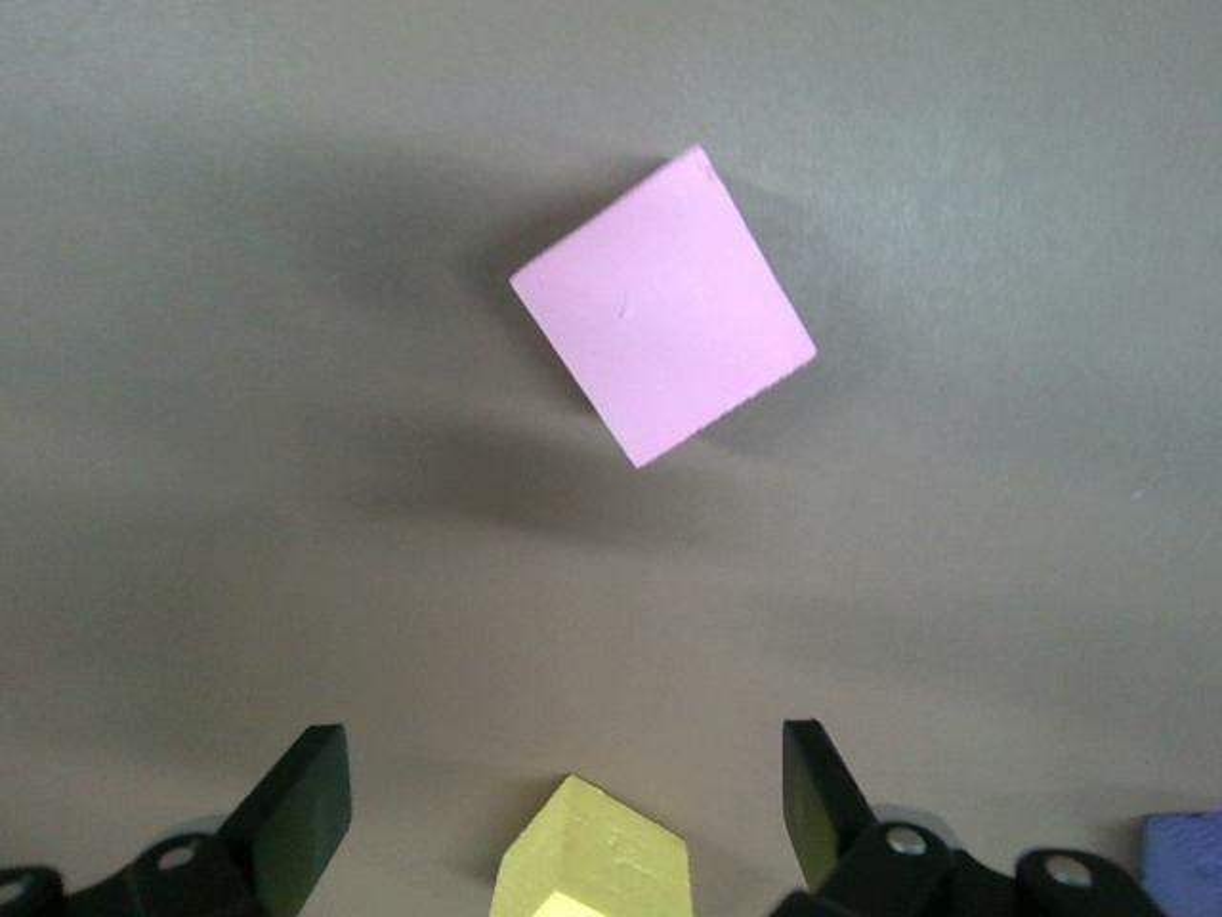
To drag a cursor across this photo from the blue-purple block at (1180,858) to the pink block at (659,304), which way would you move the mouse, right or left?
Left.
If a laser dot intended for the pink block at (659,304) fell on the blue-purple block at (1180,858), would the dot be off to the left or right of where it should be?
Right.
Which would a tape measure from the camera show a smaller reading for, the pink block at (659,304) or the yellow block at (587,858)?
The pink block.
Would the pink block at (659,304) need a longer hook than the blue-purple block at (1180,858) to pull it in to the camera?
No.
